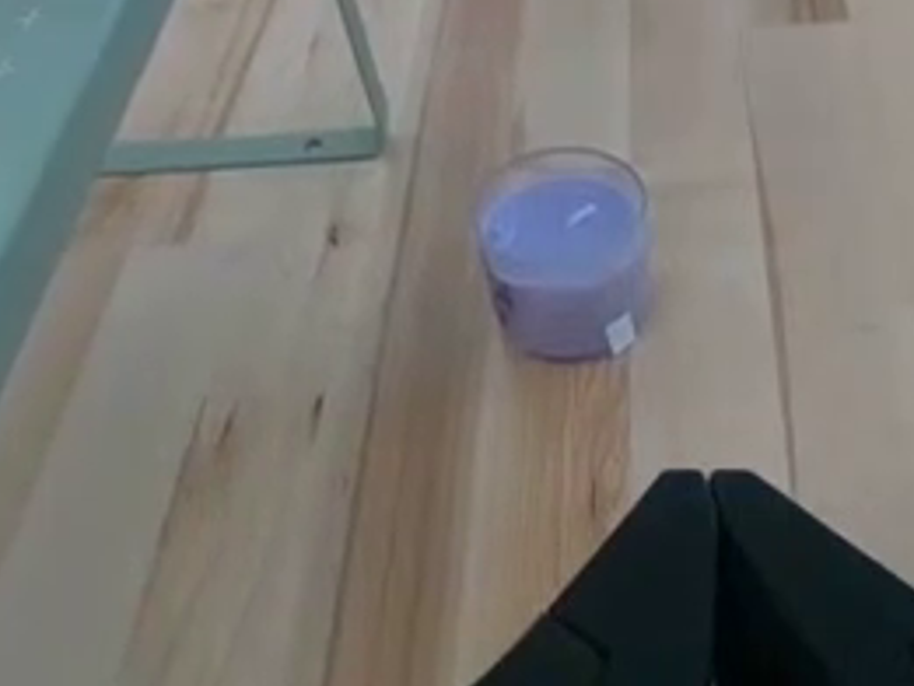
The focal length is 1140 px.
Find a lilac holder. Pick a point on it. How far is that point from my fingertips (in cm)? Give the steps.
Where the fingertips would meet: at (714, 531), depth ≈ 11.0 cm
Lilac holder: at (558, 250), depth ≈ 34.4 cm
Ahead = object depth - fingertip depth = 34.4 - 11.0 = 23.4 cm
Right of the fingertips ≈ -2.6 cm
Down from the fingertips ≈ -4.4 cm
Total distance = √(ahead² + right² + down²) = √(23.4² + (-2.6)² + (-4.4)²) = 24.0 cm
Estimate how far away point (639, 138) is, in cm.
43.2
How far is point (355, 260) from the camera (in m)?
0.402
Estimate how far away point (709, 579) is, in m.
0.081
